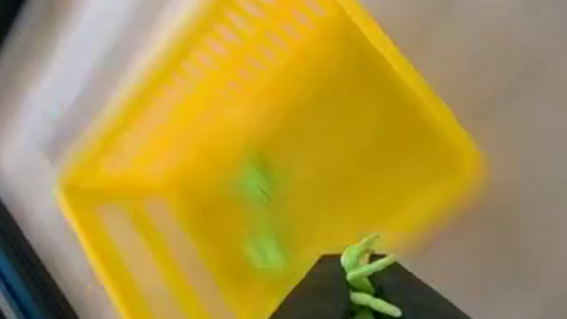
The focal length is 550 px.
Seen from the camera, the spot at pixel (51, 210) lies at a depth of 13 in.
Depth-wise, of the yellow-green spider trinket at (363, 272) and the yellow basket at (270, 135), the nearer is the yellow-green spider trinket.
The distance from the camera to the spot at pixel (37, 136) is 14 in.
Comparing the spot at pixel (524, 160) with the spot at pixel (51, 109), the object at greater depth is the spot at pixel (51, 109).
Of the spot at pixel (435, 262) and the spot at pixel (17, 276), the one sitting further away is the spot at pixel (17, 276).
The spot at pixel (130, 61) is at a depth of 12 in.
